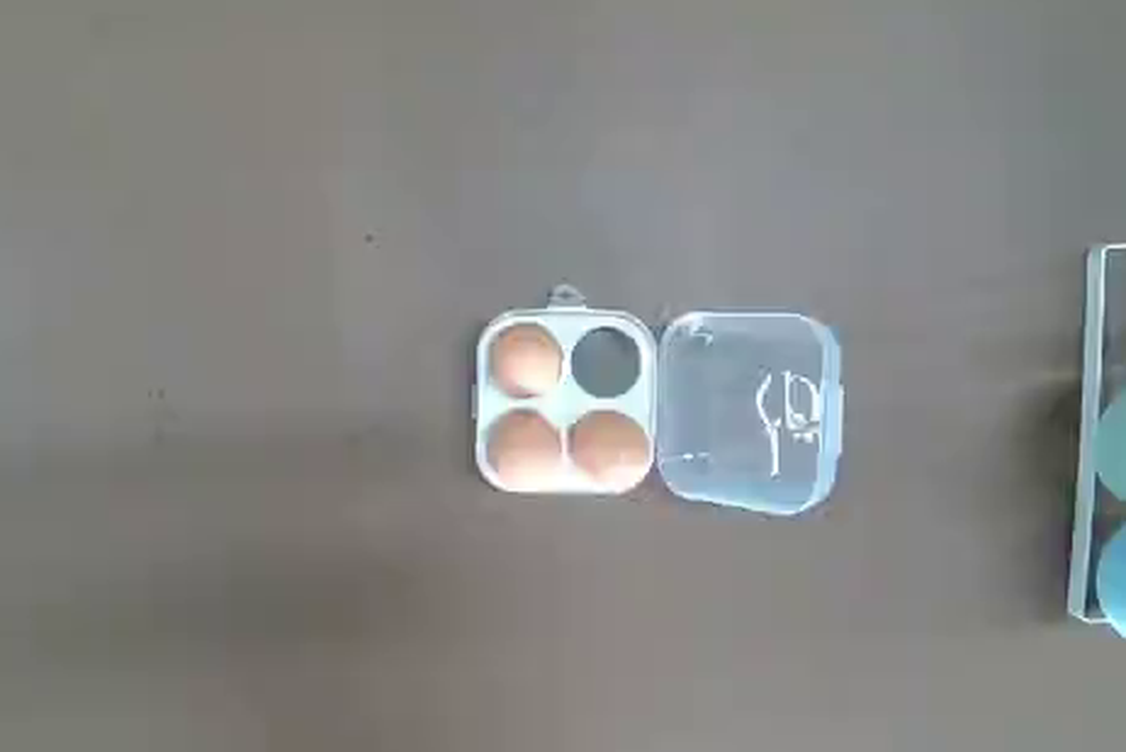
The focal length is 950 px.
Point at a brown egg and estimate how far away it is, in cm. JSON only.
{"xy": [609, 444], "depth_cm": 52.5}
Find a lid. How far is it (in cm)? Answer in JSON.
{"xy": [750, 395], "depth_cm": 51.7}
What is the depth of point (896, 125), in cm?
55.1
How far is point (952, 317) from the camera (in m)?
0.56
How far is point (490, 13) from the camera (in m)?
0.54
